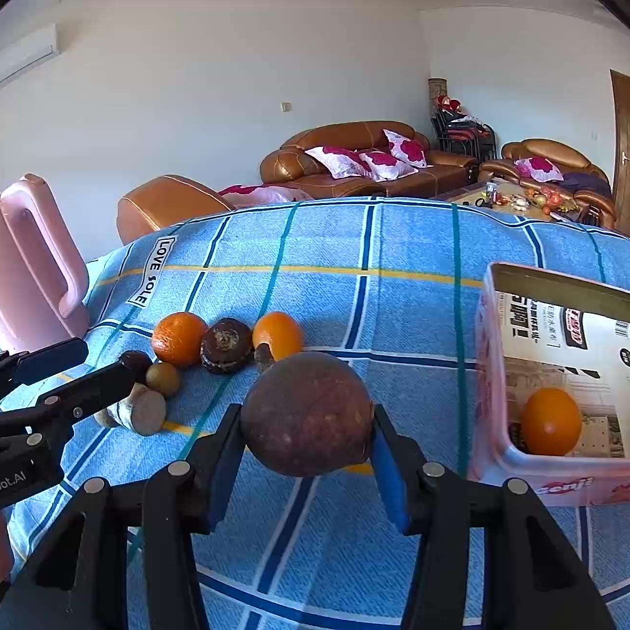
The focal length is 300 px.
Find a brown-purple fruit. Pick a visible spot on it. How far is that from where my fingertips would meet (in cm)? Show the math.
Where the fingertips would meet: pixel (305, 415), depth ≈ 12.9 cm
Brown-purple fruit: pixel (306, 414), depth ≈ 9.6 cm
Ahead = object depth - fingertip depth = 9.6 - 12.9 = -3.3 cm
Right of the fingertips ≈ 0.0 cm
Down from the fingertips ≈ -1.0 cm
Total distance = √(ahead² + right² + down²) = √((-3.3)² + 0.0² + (-1.0)²) = 3.4 cm
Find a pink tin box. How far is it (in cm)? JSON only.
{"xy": [524, 281], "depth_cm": 17.7}
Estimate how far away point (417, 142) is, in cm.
246.5
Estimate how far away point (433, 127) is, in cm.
307.3
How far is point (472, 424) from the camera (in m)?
0.14
